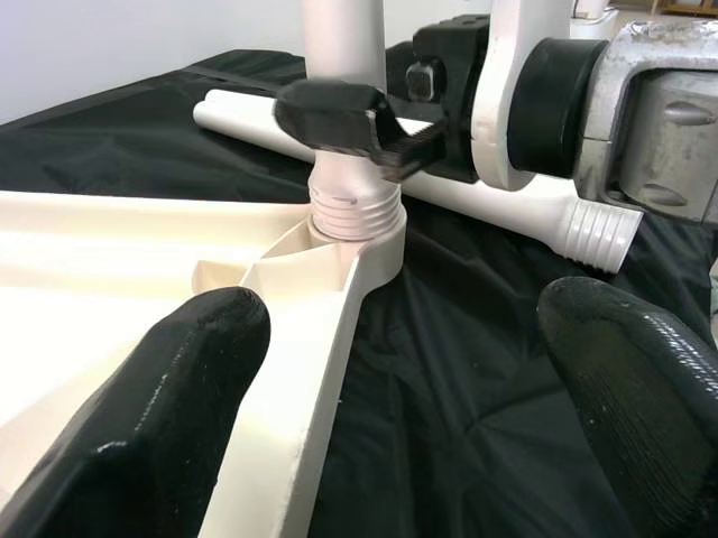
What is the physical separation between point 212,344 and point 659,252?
0.30 metres

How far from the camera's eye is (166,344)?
0.07m

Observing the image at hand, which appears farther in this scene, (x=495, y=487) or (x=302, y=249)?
(x=302, y=249)

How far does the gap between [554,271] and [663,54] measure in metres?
0.17

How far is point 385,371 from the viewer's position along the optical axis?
0.22 m

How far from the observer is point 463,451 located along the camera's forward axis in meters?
0.19

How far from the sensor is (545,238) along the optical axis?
11.22 inches

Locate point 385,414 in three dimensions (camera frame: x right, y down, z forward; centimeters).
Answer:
(1.1, 6.5, 20.3)

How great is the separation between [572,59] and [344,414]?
0.523 ft

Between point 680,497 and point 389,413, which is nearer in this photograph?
point 680,497

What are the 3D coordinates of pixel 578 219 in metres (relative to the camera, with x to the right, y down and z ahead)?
(0.128, -0.028, 0.271)

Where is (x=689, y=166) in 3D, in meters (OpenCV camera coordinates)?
(0.086, -0.026, 0.120)

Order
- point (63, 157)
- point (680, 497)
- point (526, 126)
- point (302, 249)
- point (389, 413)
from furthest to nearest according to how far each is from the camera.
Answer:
point (63, 157)
point (302, 249)
point (389, 413)
point (526, 126)
point (680, 497)

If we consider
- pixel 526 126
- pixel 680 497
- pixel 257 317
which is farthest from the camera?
pixel 526 126

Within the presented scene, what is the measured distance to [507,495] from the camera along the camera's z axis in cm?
17.5

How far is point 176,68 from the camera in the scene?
55.6cm

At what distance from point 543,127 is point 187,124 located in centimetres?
39.6

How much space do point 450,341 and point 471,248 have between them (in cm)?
7.9

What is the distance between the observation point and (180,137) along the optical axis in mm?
426

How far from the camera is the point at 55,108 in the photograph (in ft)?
1.50

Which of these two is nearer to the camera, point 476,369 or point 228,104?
point 476,369

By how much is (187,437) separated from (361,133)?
0.404 feet

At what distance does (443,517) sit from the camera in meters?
0.17
